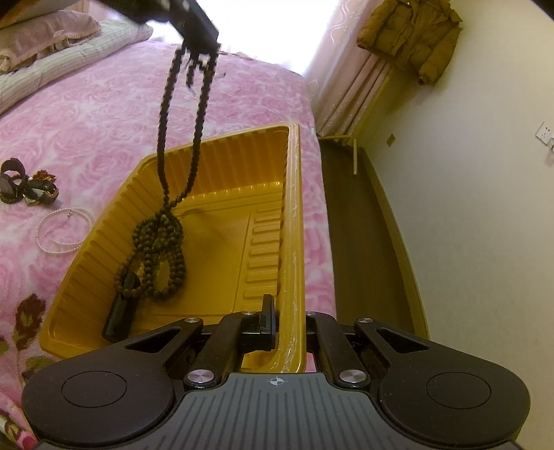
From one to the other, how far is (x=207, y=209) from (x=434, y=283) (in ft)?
3.736

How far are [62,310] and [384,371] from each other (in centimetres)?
20.2

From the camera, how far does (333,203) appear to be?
1482mm

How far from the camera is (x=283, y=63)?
1.499 metres

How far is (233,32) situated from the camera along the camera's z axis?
1311 millimetres

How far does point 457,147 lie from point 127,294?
1.436 m

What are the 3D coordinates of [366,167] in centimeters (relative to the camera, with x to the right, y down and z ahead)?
(69.2, -56.1, 188.6)

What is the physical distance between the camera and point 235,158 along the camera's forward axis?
28.2 cm

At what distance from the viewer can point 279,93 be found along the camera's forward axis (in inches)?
29.77

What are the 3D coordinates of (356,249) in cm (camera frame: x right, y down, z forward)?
(40.7, 5.6, 129.8)

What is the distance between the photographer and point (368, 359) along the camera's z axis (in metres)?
0.071

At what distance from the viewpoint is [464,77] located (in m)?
0.947

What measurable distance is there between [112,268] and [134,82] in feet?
2.107

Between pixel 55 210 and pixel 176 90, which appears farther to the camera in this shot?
pixel 176 90

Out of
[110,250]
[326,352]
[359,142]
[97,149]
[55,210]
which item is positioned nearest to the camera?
[326,352]

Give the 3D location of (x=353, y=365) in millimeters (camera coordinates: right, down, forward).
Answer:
(20, 33, 60)

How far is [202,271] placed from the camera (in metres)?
0.231

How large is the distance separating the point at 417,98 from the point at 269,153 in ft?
5.593

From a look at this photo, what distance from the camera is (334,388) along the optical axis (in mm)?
52

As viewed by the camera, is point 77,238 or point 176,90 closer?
point 77,238

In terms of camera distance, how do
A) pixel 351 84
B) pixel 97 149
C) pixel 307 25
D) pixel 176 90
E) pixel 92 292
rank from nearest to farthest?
pixel 92 292 < pixel 97 149 < pixel 176 90 < pixel 307 25 < pixel 351 84

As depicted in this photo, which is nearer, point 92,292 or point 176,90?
point 92,292

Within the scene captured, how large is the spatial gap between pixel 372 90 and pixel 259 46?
84.6cm
